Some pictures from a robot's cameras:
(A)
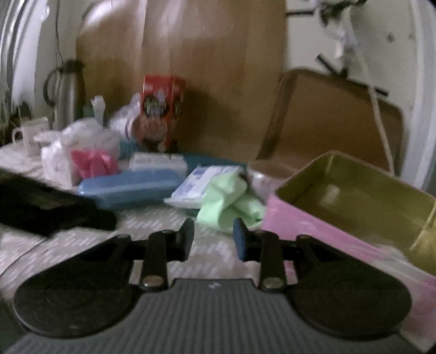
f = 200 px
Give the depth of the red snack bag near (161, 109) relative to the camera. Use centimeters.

45.5 centimeters.

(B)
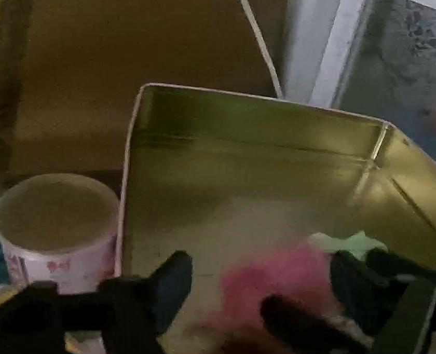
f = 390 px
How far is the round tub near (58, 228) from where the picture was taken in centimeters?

21.5 centimeters.

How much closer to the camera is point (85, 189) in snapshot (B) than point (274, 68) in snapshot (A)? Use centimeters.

16.9 centimeters.

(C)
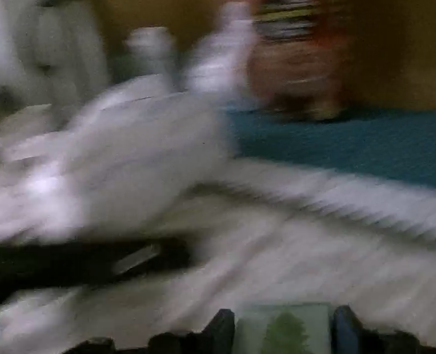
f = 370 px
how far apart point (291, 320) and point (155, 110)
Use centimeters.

20.6 centimeters.

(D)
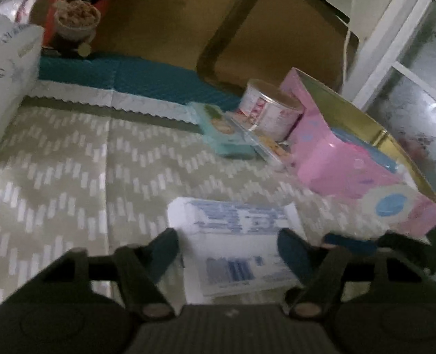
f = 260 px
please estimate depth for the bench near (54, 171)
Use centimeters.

15.4 centimeters.

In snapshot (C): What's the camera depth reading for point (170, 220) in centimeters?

23.3 centimeters.

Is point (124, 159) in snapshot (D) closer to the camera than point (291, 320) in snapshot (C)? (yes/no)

No.

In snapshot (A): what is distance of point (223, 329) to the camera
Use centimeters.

3.9 centimeters.

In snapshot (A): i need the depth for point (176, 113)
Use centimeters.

47.1 centimeters.

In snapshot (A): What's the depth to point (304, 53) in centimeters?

41.7 centimeters.

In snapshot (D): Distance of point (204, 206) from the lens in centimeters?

16.8 centimeters.

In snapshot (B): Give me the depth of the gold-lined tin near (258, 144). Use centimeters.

43.6 centimeters.

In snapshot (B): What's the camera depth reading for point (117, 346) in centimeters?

7.1 centimeters.

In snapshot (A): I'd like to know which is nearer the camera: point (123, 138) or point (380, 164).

Point (380, 164).

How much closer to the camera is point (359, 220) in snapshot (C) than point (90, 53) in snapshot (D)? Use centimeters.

13.7 centimeters.

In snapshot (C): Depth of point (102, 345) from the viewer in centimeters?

8.3 centimeters.

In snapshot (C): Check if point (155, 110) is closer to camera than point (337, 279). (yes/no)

No.

